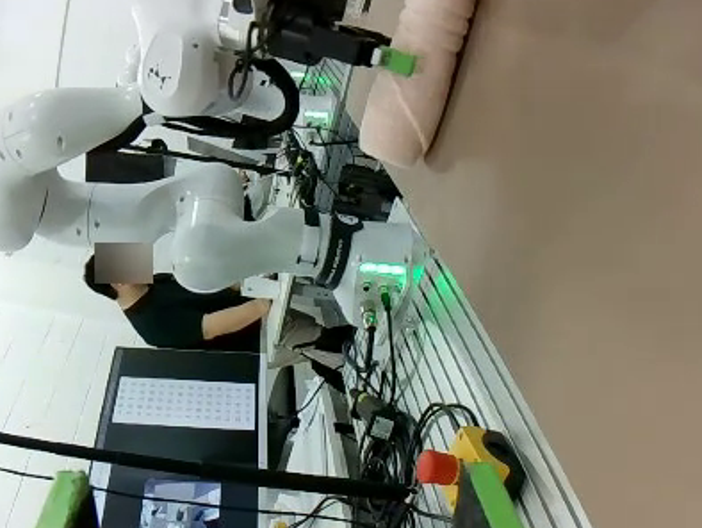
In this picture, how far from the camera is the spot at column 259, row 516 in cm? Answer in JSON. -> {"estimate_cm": 130.0}
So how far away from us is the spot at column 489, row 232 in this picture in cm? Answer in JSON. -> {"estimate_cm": 52.5}
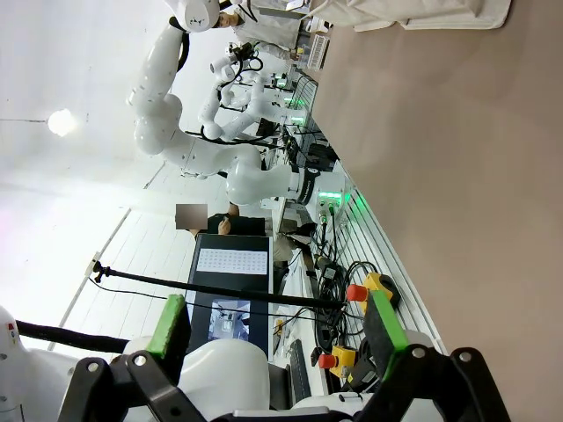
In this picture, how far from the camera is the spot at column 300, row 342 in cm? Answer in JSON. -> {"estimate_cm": 114.0}
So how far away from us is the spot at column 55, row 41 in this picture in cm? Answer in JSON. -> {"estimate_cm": 349.6}
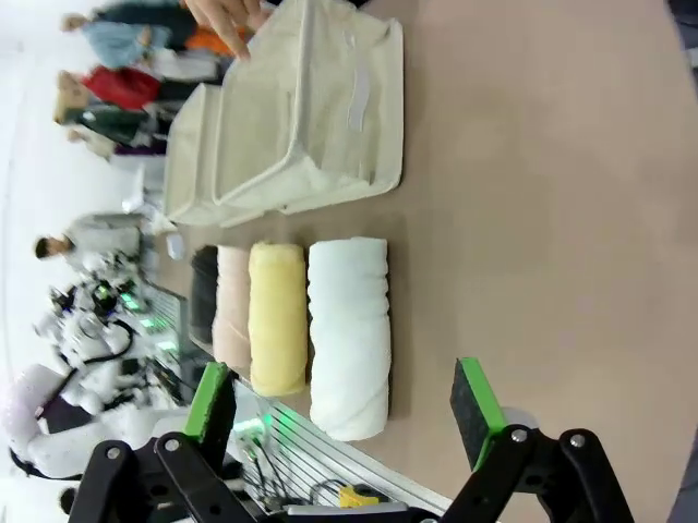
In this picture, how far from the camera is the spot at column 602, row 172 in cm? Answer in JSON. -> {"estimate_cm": 24.2}
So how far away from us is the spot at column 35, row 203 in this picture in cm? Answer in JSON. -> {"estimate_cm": 352.1}
